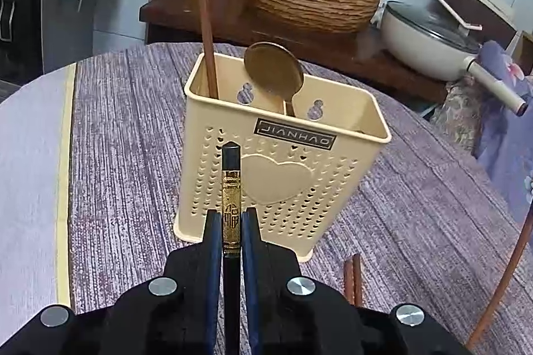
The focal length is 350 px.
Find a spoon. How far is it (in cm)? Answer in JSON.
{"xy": [270, 65], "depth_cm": 25.3}
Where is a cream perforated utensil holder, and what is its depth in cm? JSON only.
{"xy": [302, 168], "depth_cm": 23.8}
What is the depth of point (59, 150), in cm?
35.7
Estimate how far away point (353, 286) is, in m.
0.289
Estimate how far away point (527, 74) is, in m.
0.947
